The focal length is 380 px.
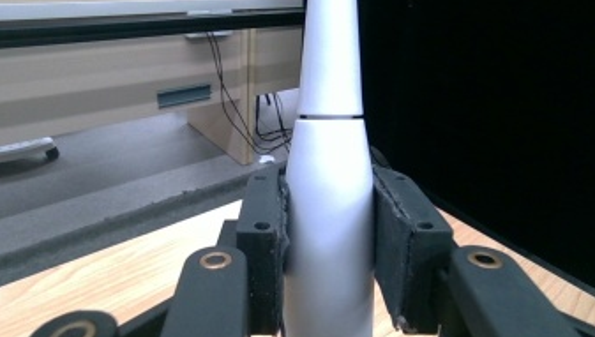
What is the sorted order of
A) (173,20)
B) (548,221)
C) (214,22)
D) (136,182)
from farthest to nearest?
(136,182)
(214,22)
(173,20)
(548,221)

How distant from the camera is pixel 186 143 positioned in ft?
6.20

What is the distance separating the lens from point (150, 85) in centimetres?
133.6

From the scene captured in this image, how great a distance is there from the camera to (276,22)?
4.209 feet

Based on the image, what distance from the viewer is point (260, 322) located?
0.258 feet

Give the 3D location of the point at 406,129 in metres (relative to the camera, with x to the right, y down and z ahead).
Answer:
(0.254, -0.090, 0.905)

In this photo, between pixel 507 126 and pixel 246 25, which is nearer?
pixel 507 126

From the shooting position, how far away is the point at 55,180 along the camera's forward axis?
152.6cm

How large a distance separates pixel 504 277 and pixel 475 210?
820 millimetres

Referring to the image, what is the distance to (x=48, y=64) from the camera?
1107mm

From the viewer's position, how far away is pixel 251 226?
0.08m

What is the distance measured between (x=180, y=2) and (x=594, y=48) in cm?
99.7

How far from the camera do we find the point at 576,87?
24.42 inches

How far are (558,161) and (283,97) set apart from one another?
5.443 feet

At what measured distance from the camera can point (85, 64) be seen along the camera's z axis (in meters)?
1.17

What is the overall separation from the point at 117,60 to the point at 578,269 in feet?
4.31

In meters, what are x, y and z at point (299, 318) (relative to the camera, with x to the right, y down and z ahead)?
(0.000, 0.039, 0.097)

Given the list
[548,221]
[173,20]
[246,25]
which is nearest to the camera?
[548,221]

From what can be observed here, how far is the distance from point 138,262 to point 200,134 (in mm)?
1667

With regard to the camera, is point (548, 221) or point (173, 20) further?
point (173, 20)

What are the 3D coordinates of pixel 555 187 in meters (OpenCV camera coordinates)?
(0.448, 0.034, 0.675)

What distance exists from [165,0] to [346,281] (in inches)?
46.60
